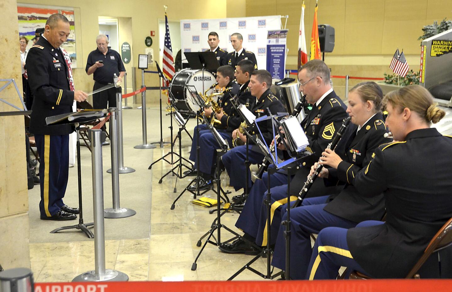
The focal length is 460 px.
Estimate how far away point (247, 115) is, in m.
3.678
